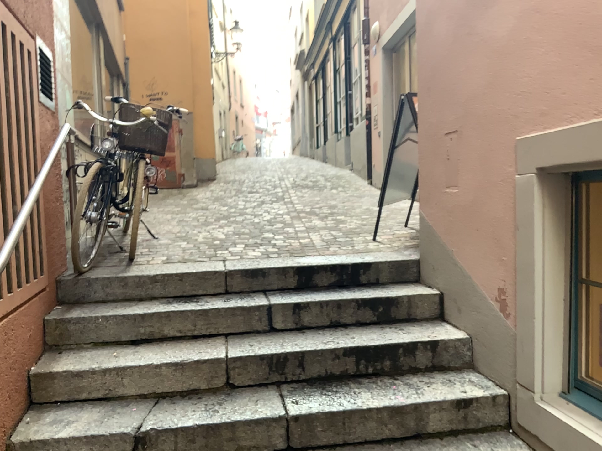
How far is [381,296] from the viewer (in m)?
2.91

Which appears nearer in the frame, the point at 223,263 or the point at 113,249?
the point at 223,263

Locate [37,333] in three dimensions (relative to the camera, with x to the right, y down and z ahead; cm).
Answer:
(-124, 52, 243)

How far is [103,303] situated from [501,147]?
225cm

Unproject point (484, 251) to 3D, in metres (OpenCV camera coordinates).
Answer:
(0.91, 0.12, 2.43)

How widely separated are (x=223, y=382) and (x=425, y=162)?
176 cm

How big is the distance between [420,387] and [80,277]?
2.06 m

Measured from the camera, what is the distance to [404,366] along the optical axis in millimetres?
2533

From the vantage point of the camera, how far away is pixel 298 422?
7.08 feet

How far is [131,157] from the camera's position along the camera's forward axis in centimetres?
331

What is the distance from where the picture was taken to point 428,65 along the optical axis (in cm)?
304

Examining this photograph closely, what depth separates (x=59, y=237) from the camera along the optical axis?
2.98 m

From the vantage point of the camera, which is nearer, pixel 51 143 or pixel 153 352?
pixel 153 352

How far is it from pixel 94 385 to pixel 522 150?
2114 mm

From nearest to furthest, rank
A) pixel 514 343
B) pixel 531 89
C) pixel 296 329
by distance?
pixel 531 89 < pixel 514 343 < pixel 296 329

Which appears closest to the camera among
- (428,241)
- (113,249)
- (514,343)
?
(514,343)

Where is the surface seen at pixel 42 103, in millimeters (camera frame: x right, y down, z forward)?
(-1352, -653, 2684)

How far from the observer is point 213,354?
2404 millimetres

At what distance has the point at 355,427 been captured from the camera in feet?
7.15

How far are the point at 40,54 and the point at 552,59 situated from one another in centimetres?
250

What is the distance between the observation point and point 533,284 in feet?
6.76

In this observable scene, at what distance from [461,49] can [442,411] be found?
1772mm

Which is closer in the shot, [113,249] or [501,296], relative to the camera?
[501,296]
